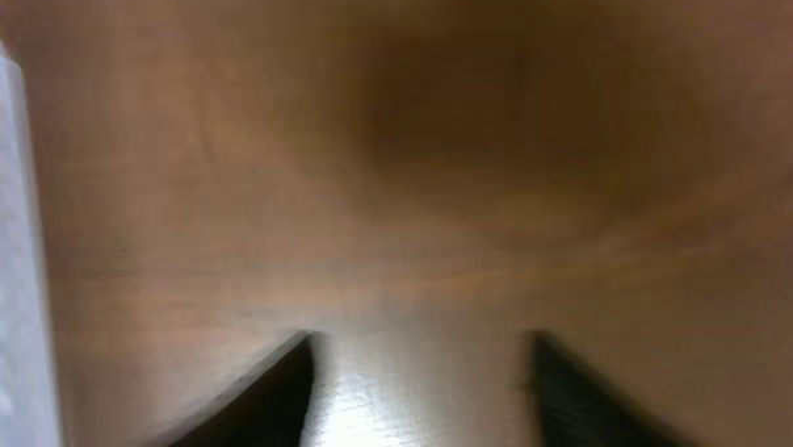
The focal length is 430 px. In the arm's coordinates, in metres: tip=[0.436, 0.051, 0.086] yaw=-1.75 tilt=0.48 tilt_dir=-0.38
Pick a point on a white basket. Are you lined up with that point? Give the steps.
White basket: at (20, 263)
Spot straight below the gripper: (394, 294)
Error right in the picture ≈ -0.154 m
Error up in the picture ≈ 0.015 m
Picture right, in the arm's axes = (cos(yaw), sin(yaw)) = (cos(-1.75), sin(-1.75)) = (-0.178, -0.984)
Picture up, in the arm's axes = (-sin(yaw), cos(yaw)) = (0.984, -0.178)
Move = error right * picture right + error up * picture up = -0.154 * (-0.178, -0.984) + 0.015 * (0.984, -0.178) = (0.042, 0.149) m
Goal = tip + move = (0.436, 0.051) + (0.042, 0.149) = (0.478, 0.200) m
Distance to move = sqrt(0.042^2 + 0.149^2) = 0.155 m
Lined up (within 0.02 m)? 0.155 >= 0.02, so no
